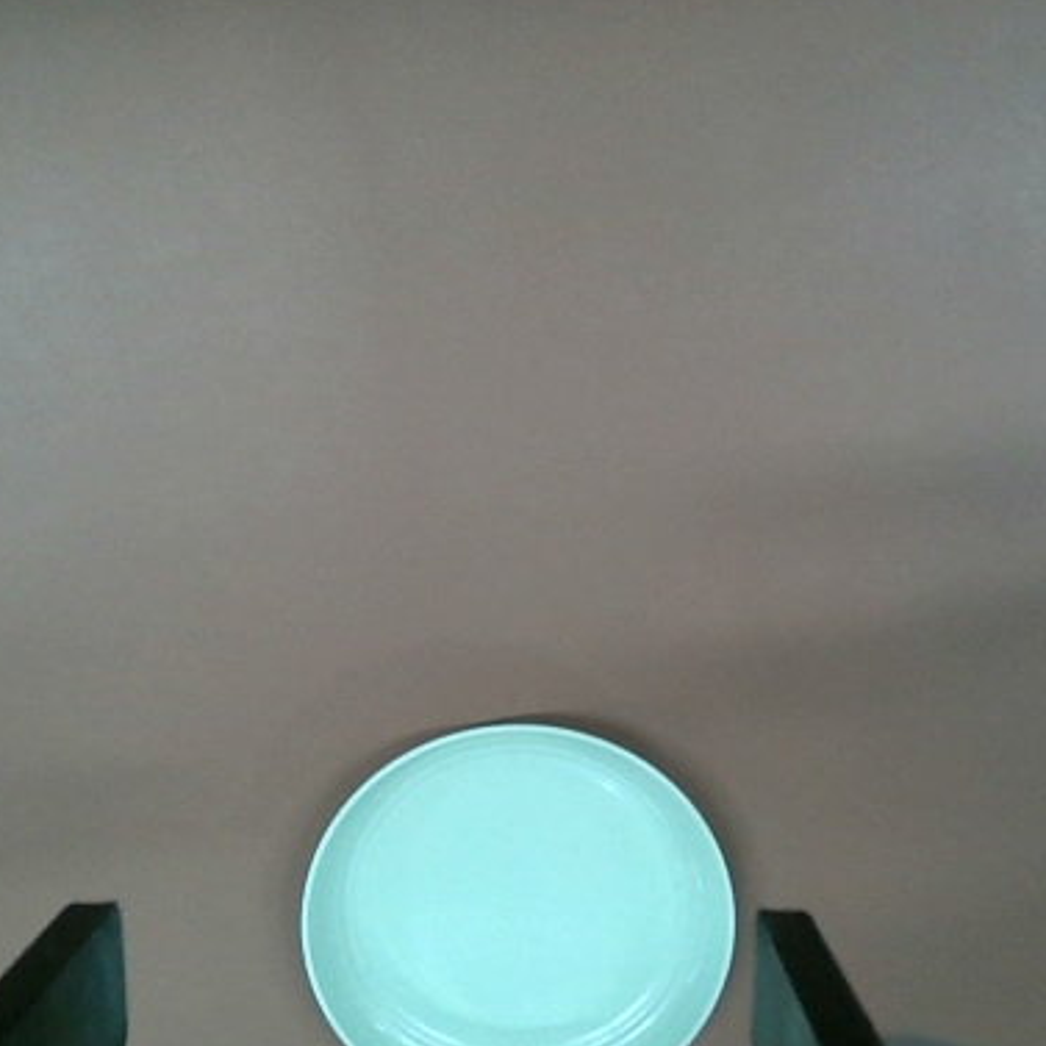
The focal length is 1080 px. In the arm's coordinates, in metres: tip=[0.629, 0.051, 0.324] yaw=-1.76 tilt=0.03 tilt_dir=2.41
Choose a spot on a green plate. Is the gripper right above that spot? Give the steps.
Green plate: at (523, 900)
Going straight down, the gripper lands at: (499, 573)
Gap right in the picture ≈ 0.008 m
Gap up in the picture ≈ -0.158 m
Picture right, in the arm's axes = (cos(yaw), sin(yaw)) = (cos(-1.76), sin(-1.76)) = (-0.188, -0.982)
Picture up, in the arm's axes = (-sin(yaw), cos(yaw)) = (0.982, -0.188)
Move = gap right * picture right + gap up * picture up = 0.008 * (-0.188, -0.982) + (-0.158) * (0.982, -0.188) = (-0.157, 0.022) m
New position = tip + move = (0.629, 0.051) + (-0.157, 0.022) = (0.472, 0.073) m
Distance to move = sqrt((-0.157)^2 + 0.022^2) = 0.159 m
Lined up (within 0.02 m)? 0.159 >= 0.02, so no
